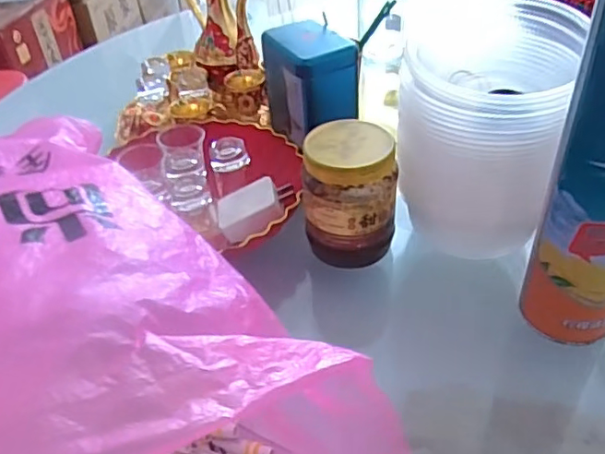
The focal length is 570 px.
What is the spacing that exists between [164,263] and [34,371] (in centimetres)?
8.9

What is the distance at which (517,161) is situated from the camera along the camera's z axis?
0.397 m

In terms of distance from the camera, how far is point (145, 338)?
0.227 meters

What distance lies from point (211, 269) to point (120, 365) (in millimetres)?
109

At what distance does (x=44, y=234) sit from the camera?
282 mm

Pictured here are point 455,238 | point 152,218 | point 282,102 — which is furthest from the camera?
point 282,102

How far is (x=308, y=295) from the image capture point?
53.8 cm

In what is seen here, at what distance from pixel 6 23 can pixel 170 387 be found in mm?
1741

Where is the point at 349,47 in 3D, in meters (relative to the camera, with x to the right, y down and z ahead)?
(0.041, -0.156, 0.496)

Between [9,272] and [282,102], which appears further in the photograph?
[282,102]

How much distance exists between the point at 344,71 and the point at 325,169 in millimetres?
127

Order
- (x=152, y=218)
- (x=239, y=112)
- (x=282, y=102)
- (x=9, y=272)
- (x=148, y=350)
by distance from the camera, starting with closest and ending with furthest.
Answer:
(x=148, y=350) < (x=9, y=272) < (x=152, y=218) < (x=282, y=102) < (x=239, y=112)

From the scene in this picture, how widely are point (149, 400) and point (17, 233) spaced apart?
12.4 cm

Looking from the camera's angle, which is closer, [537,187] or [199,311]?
[199,311]

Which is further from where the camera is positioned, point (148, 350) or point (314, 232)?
point (314, 232)

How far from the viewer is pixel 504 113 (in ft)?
1.276

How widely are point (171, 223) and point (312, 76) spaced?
0.703 ft

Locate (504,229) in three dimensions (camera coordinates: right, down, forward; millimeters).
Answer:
(156, 2, 442)

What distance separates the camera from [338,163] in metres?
0.416

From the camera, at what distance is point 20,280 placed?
0.811 ft

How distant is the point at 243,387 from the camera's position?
228mm

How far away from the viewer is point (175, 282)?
10.81 inches

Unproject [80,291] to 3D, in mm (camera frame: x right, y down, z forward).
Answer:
(-93, 27, 240)
